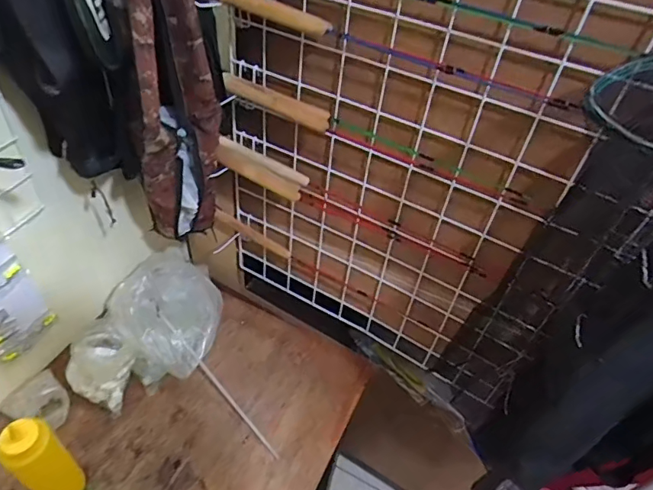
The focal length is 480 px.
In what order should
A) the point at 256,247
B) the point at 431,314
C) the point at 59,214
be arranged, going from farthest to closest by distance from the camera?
the point at 256,247
the point at 431,314
the point at 59,214

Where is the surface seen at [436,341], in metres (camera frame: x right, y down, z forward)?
(0.183, 0.161, 0.820)

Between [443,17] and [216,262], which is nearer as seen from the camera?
[443,17]

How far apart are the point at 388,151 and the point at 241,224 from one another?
357 millimetres

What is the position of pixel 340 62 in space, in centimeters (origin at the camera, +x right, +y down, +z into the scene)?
(1.7, -23.1, 61.1)

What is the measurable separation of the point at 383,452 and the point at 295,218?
0.699 m

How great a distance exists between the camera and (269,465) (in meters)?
0.733

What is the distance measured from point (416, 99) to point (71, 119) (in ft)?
1.331

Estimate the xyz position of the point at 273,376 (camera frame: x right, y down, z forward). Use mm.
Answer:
(-94, 233, 848)

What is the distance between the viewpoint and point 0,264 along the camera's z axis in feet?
2.011

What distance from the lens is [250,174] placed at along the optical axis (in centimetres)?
71.8

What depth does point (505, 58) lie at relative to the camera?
1.654ft

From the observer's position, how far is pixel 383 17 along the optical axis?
545 mm

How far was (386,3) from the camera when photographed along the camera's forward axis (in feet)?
1.790

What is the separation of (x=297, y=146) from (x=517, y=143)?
1.034 feet

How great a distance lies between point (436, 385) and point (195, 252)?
22.61 inches

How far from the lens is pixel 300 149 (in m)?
0.733

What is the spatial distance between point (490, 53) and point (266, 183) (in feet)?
1.137

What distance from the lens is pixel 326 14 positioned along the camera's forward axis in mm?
572

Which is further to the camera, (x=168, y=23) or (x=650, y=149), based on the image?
(x=168, y=23)

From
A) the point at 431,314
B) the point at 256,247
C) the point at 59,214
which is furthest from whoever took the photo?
the point at 256,247

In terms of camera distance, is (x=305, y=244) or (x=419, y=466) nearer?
(x=305, y=244)

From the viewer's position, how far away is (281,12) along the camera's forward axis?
0.576m
